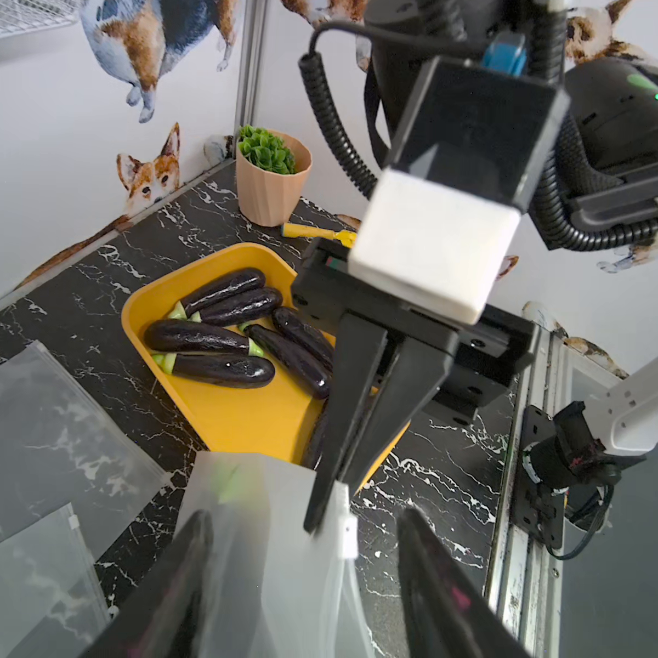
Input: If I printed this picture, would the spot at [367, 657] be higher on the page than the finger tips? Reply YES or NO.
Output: NO.
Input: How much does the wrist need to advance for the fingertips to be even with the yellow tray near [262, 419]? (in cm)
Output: The yellow tray near [262, 419]: 31.6 centimetres.
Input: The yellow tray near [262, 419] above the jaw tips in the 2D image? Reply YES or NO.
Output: YES.
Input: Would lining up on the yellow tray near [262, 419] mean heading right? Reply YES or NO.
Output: NO
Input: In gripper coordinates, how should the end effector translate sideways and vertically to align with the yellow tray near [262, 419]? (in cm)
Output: It's 5.9 centimetres left and 24.0 centimetres down.
